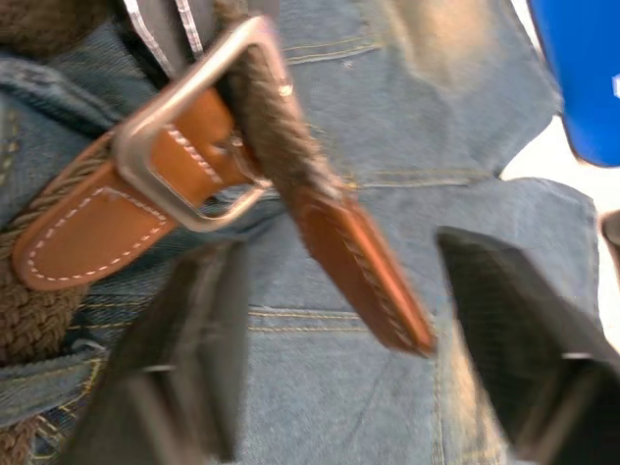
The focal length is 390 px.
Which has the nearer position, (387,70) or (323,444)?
(323,444)

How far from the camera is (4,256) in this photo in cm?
7.6

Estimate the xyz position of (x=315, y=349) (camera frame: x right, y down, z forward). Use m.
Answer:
(0.003, 0.059, 0.193)

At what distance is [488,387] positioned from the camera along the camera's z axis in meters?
0.078

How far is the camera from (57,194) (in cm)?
7.6

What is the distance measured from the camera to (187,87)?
0.254 ft

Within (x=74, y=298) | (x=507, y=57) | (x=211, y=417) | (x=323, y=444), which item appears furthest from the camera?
(x=507, y=57)

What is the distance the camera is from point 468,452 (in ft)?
0.783

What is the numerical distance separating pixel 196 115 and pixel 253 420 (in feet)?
0.455

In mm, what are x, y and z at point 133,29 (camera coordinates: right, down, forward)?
(-34, -39, 73)

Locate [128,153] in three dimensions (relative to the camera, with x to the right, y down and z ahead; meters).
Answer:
(-0.035, -0.015, 0.075)

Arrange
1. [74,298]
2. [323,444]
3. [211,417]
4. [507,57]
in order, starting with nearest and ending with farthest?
[211,417]
[74,298]
[323,444]
[507,57]

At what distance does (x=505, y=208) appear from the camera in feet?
1.015

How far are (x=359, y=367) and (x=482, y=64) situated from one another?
0.290m

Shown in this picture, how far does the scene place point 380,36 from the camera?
271 mm

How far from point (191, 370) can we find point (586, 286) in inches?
15.91

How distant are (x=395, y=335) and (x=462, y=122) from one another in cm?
27.0

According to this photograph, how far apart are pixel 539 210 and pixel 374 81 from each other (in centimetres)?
19.5

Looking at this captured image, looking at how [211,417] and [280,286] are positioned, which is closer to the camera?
[211,417]

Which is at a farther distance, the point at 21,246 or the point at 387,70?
the point at 387,70

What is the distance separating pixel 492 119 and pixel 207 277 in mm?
324

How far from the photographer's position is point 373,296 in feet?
0.260

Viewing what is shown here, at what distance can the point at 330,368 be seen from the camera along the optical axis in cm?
19.6
